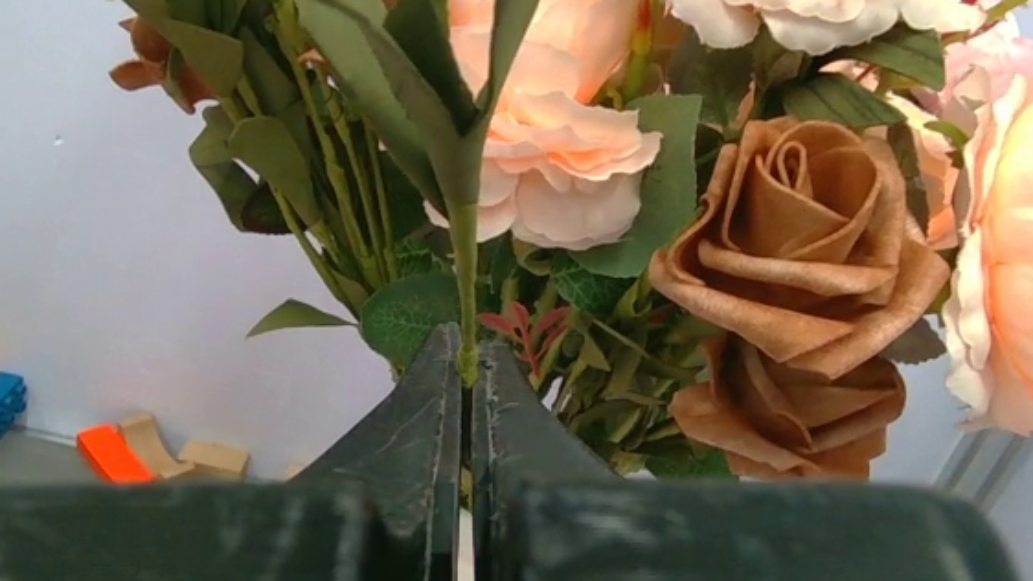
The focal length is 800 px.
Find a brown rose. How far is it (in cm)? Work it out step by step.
Position in the image: (802, 263)
Endpoints: (711, 179), (923, 311)
Apparent span = sqrt((923 - 711)**2 + (311 - 179)**2) = 250 px
Actual span ~ 4.2 cm
Depth = focal length * actual span / apparent span = 800 * 4.2 / 250 = 13.4 cm
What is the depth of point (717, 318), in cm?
13.3
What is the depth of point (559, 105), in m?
0.158
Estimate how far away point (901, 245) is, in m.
0.138
